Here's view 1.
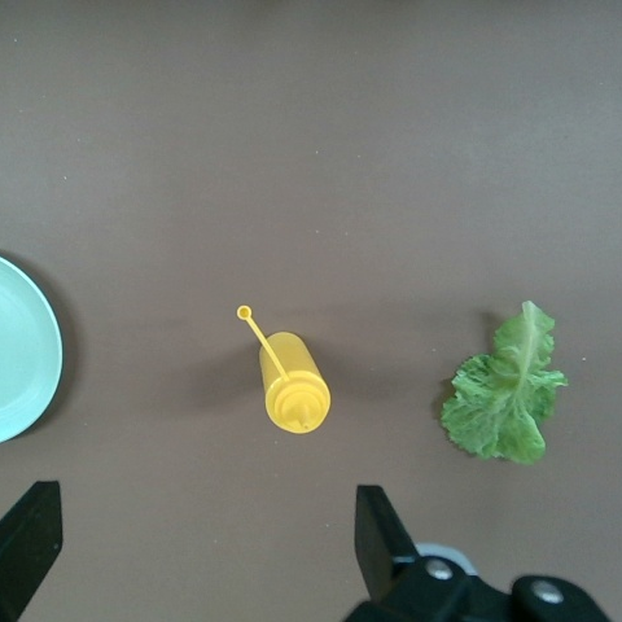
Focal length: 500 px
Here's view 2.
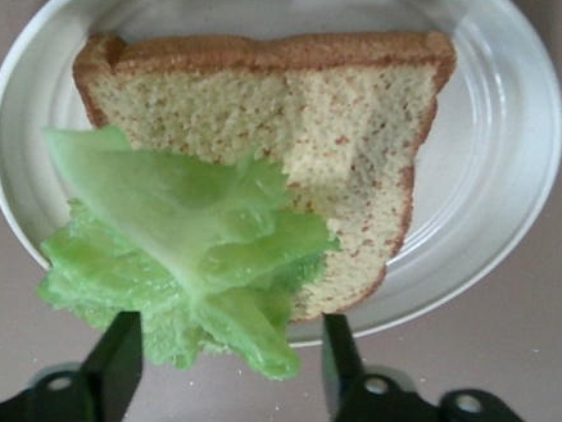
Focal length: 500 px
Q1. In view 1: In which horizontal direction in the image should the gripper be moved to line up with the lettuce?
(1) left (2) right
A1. 2

